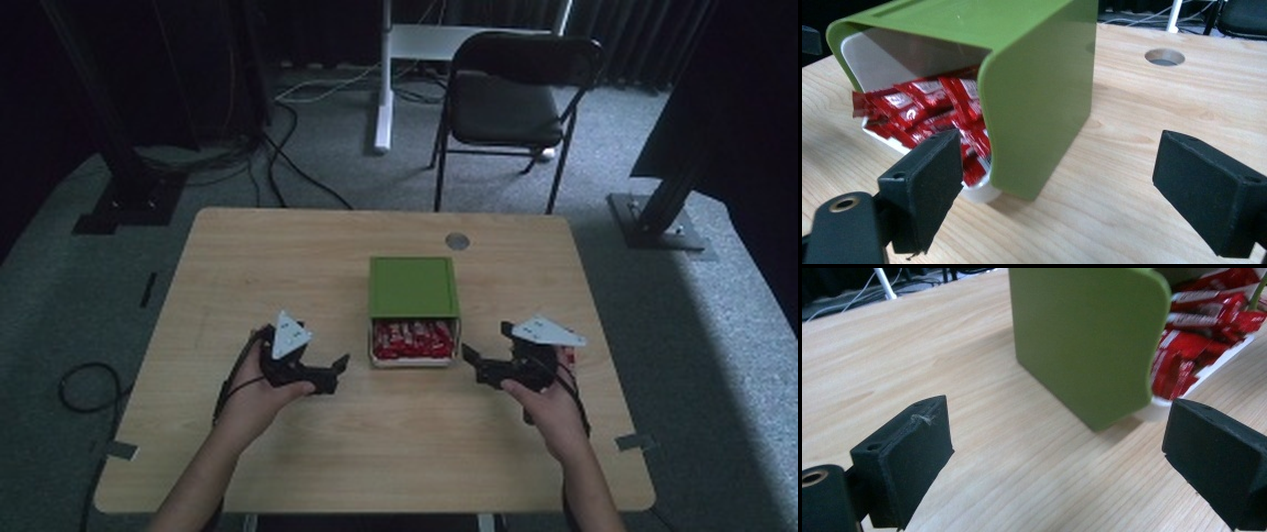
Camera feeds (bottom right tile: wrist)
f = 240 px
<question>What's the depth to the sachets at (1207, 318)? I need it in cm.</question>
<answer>16.1cm.</answer>
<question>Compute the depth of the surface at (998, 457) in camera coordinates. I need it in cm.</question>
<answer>18.8cm.</answer>
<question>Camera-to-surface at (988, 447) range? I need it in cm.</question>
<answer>19.5cm.</answer>
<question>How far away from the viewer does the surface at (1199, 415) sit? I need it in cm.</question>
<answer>6.6cm.</answer>
